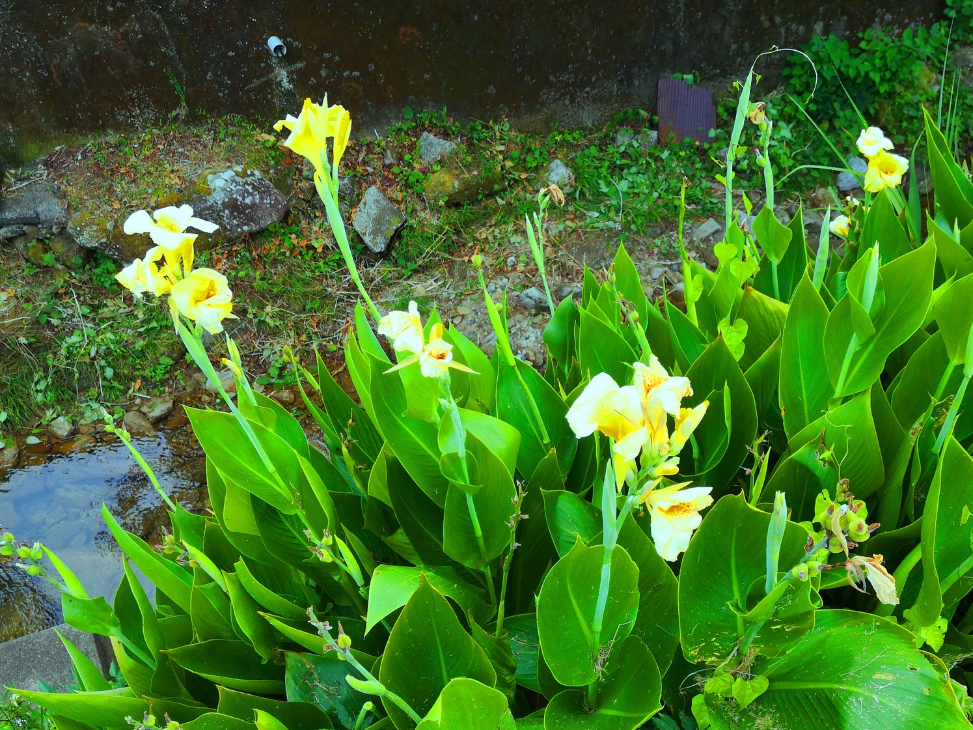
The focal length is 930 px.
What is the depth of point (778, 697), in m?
1.39
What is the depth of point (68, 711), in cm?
152.1
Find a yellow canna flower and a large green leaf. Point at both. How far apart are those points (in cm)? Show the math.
Yellow canna flower: pixel (168, 227), depth ≈ 133.2 cm
Large green leaf: pixel (852, 697), depth ≈ 130.8 cm
Gap across the image ≈ 117.9 cm
Depth gap = 133.2 − 130.8 = 2.4 cm
Straight-line distance = √(gap across the image² + depth gap²) = √(117.9² + 2.4²) = 117.9 cm
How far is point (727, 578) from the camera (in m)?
1.39
